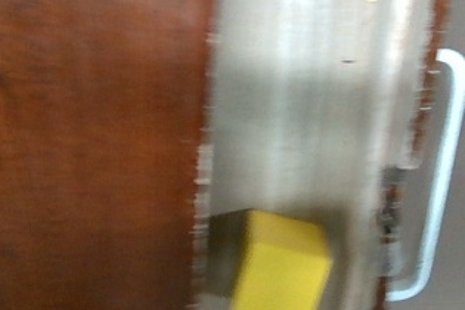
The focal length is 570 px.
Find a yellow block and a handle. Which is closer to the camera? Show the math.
Yellow block: pixel (287, 260), depth ≈ 33.4 cm
Handle: pixel (421, 275), depth ≈ 54.2 cm
Compare the depths: 33.4 < 54.2
Closer: yellow block
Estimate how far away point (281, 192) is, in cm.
37.8
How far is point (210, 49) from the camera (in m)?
0.262
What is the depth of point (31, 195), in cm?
27.8
